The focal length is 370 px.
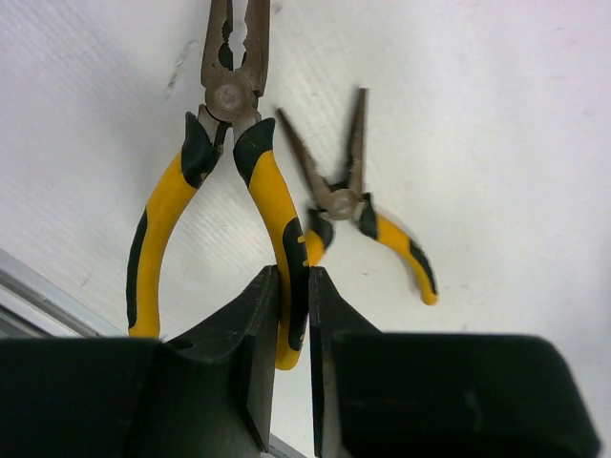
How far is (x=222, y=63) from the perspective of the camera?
0.14m

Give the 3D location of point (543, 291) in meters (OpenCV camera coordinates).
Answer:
(0.195, 0.047, 0.305)

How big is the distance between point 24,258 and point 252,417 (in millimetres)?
162

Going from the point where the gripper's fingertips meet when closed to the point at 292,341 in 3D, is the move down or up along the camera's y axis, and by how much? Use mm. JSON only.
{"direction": "down", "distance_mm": 25}

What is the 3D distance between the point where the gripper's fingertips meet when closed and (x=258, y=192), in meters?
0.04

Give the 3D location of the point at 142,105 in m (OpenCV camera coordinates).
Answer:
(-0.072, -0.056, 0.162)

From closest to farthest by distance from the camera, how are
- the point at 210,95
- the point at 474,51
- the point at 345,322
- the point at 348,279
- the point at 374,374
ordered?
1. the point at 374,374
2. the point at 345,322
3. the point at 210,95
4. the point at 474,51
5. the point at 348,279

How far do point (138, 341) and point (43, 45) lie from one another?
0.16m

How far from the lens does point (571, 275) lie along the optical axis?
0.31 meters

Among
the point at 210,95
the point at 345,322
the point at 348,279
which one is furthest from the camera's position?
the point at 348,279

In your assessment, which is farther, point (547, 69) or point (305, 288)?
point (547, 69)

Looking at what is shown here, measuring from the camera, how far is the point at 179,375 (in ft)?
0.15

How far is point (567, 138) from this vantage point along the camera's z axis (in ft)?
0.79

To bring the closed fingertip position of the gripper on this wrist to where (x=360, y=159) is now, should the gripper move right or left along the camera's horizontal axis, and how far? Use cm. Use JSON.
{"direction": "right", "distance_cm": 3.3}

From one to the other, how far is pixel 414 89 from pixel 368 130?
0.104 ft

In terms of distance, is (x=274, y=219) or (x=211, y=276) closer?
(x=274, y=219)

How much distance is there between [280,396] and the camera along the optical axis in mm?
272

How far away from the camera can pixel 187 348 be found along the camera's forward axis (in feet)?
0.23

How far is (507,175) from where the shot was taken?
0.24m

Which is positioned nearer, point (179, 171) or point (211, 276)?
point (179, 171)

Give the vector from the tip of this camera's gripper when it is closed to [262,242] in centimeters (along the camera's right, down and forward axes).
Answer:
(-2.0, -1.2, 6.0)

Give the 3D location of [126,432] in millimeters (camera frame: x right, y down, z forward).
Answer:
(-16, 18, 33)

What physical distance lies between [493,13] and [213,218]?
0.18 metres

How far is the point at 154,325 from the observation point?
0.15 m

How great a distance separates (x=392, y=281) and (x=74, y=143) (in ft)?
0.64

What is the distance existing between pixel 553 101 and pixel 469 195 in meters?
0.07

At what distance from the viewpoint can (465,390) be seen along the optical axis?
31mm
